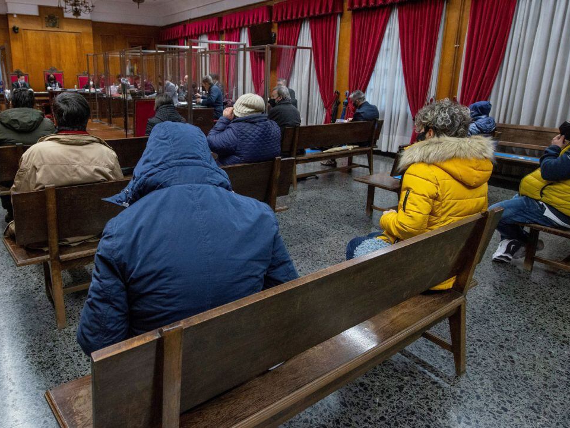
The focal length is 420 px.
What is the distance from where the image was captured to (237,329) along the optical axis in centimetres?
94

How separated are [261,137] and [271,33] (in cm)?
732

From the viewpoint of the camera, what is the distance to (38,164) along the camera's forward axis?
6.78 ft

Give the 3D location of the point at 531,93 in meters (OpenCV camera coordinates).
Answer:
(3.18, -1.55, 5.32)

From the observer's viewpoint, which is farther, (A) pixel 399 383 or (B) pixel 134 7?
(B) pixel 134 7

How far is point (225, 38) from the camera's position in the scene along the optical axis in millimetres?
11790

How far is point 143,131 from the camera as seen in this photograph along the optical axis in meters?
6.38

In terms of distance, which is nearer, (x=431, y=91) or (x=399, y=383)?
(x=399, y=383)

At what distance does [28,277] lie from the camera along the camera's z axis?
2.62 m

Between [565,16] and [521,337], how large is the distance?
4.61 meters

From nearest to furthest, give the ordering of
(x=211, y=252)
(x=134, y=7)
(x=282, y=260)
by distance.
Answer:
(x=211, y=252) < (x=282, y=260) < (x=134, y=7)

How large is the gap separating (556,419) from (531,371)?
0.98ft

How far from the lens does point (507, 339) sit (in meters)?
2.12

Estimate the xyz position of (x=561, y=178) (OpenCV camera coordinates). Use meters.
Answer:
(1.72, -0.22, 2.55)

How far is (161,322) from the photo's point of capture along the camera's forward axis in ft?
3.38

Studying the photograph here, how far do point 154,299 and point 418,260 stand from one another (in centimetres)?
88

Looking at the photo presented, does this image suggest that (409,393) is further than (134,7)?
No

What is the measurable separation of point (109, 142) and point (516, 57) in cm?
512

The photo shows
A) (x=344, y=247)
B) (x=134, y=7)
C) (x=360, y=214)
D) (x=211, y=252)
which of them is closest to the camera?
(x=211, y=252)

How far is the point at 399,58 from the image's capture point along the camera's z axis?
23.1 ft

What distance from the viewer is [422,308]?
66.5 inches

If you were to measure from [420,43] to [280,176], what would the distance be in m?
4.90

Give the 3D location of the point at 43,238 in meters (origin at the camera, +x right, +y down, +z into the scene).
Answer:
(-1.16, 0.12, 2.07)
